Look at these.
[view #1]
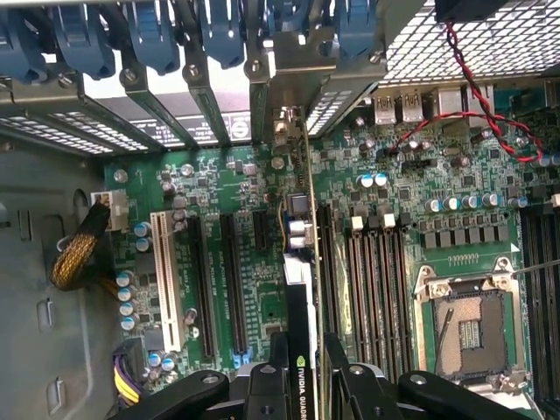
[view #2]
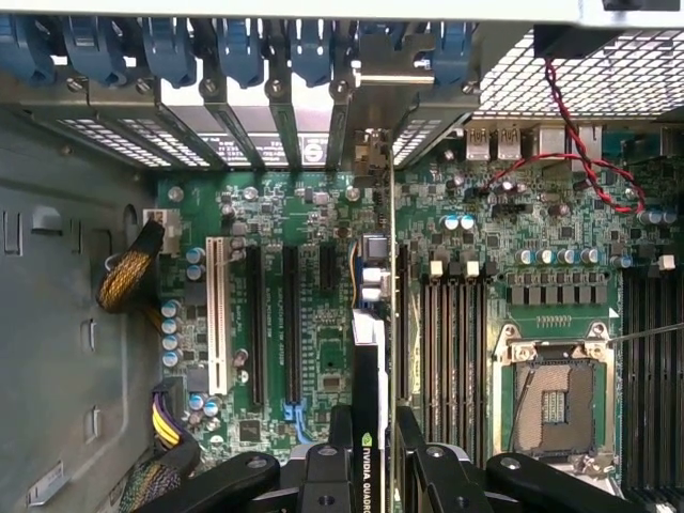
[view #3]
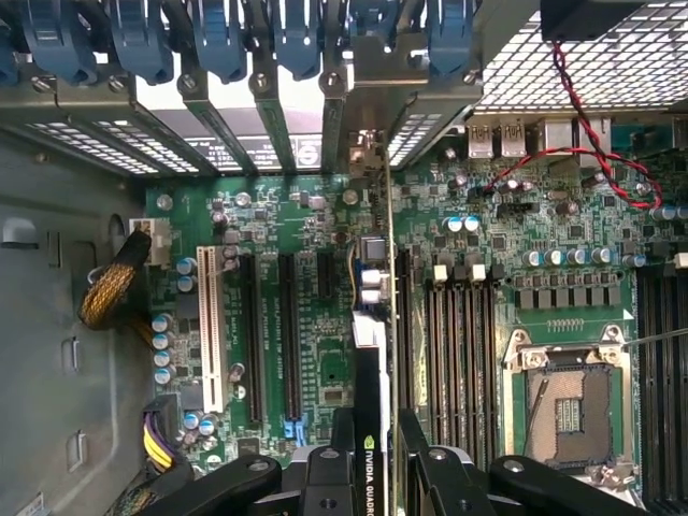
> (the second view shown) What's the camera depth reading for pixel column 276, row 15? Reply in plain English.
The distance between the lens and pixel column 276, row 15 is 9.2cm.
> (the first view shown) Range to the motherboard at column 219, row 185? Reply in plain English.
The picture puts the motherboard at column 219, row 185 at a depth of 22.3cm.
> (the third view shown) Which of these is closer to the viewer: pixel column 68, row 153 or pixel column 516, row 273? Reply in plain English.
Between pixel column 516, row 273 and pixel column 68, row 153, the nearer to the camera turns out to be pixel column 68, row 153.
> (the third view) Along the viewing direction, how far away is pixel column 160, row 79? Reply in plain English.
The distance between the lens and pixel column 160, row 79 is 11.5cm.
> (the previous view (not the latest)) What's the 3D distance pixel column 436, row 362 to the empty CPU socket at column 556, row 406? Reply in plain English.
In the real scene, pixel column 436, row 362 and the empty CPU socket at column 556, row 406 are separated by 7.9cm, point to point.
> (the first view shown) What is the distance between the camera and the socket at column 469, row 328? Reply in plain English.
The socket at column 469, row 328 is at a depth of 23.5cm.
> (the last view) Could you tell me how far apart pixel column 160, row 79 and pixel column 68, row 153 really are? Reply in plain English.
The estimated distance from pixel column 68, row 153 to pixel column 160, row 79 is 7.5cm.
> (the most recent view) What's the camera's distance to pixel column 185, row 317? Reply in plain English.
The camera is separated from pixel column 185, row 317 by 22.5cm.
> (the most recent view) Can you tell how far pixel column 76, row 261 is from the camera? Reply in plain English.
The depth at pixel column 76, row 261 is 17.5cm.
